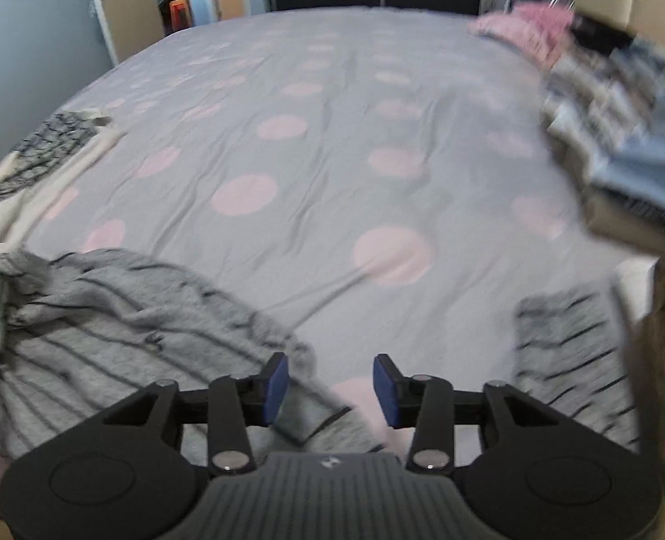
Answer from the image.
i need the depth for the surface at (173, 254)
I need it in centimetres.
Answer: about 29.9 cm
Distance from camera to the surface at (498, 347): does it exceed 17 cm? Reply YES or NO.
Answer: YES
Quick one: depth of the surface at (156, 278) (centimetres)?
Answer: about 26.4 cm
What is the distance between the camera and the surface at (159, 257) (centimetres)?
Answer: about 29.7 cm
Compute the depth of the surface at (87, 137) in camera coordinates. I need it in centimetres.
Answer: about 45.4 cm
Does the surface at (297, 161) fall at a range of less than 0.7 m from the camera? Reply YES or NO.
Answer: YES
